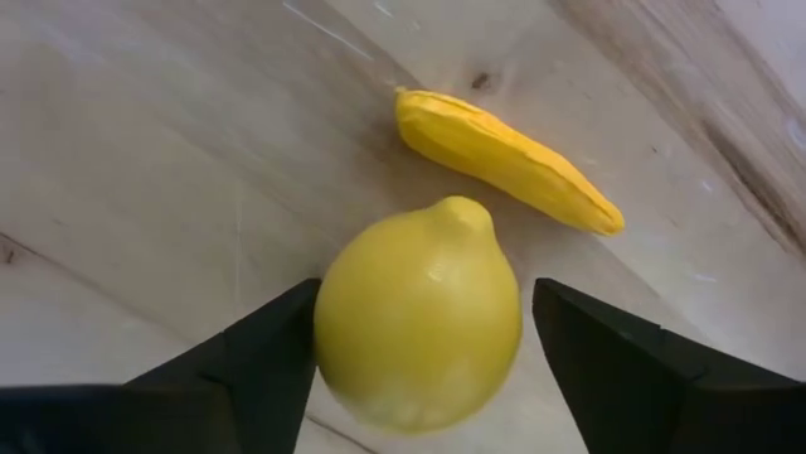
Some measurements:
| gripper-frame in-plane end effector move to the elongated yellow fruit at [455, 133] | right by 1 mm; up by 43 mm |
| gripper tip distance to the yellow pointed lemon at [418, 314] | 34 mm |
